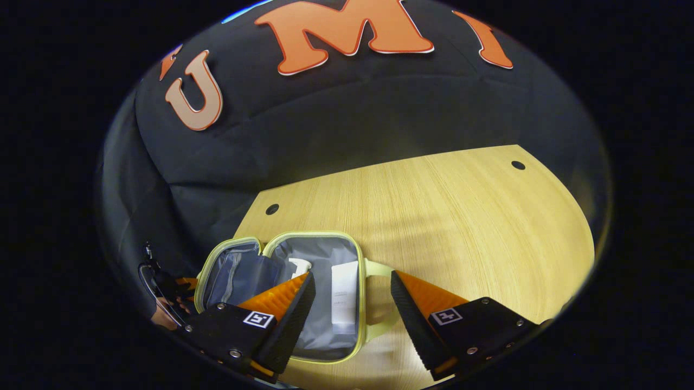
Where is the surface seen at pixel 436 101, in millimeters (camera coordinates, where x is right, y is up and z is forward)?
(219, 280, 327)

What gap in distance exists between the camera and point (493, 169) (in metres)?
0.386

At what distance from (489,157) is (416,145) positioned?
0.278 metres

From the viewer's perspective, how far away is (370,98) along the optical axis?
1.104ft

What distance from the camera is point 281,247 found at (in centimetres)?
34.1

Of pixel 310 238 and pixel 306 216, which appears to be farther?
pixel 306 216

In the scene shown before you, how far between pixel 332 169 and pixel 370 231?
0.268m

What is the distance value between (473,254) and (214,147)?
748 millimetres

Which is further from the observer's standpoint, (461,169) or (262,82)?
(461,169)

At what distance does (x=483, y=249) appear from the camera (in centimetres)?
25.4

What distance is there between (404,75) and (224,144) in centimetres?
53.3

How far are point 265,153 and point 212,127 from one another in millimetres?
207

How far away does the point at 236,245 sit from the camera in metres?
0.365

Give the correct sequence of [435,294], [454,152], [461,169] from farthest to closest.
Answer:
[454,152] → [461,169] → [435,294]

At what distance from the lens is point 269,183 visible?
57.7 centimetres

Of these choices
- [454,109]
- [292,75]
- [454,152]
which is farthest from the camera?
[454,152]

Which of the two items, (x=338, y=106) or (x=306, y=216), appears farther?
(x=306, y=216)

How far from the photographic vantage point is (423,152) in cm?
48.8

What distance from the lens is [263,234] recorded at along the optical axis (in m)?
0.459

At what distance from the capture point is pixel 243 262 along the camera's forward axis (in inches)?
13.28

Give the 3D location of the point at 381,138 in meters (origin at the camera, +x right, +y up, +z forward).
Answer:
(0.090, 0.193, 0.444)

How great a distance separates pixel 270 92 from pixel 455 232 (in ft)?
1.784

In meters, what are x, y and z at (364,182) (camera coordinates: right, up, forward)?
(0.047, 0.058, 0.504)
